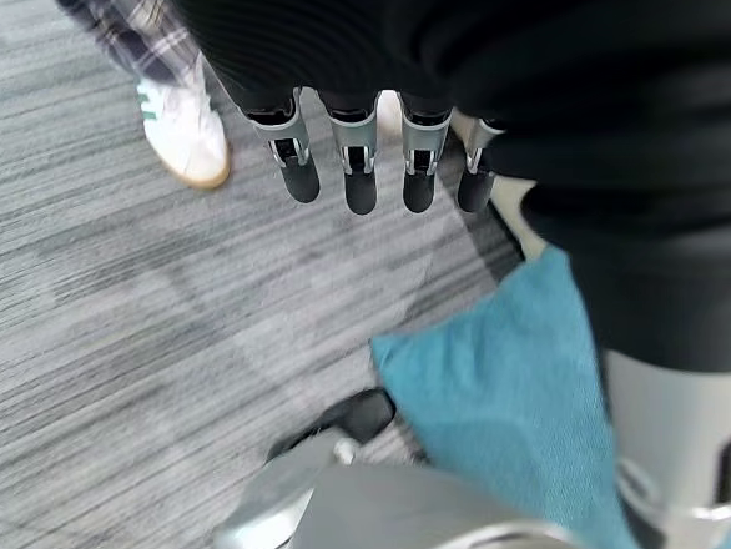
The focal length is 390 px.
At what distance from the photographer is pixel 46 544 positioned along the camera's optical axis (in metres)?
0.467

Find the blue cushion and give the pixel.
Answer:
(498, 394)

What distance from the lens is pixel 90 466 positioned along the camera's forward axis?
0.494m

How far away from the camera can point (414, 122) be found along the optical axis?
152 mm

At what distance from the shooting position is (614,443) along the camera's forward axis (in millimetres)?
78

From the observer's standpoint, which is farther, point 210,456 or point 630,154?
point 210,456

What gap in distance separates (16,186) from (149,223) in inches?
6.89

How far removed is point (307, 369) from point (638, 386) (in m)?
0.524

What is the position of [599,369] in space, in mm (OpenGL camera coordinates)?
(46, -19, -74)

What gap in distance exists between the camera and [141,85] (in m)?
0.553

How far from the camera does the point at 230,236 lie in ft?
1.933

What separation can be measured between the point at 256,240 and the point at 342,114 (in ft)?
1.566

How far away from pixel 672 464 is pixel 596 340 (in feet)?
0.087

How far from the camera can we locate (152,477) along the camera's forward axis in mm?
501

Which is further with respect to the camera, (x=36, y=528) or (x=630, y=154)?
(x=36, y=528)

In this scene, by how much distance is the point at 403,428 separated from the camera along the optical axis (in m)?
0.556

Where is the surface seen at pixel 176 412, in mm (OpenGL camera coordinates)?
(-249, -183, -522)

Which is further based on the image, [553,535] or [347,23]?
[553,535]
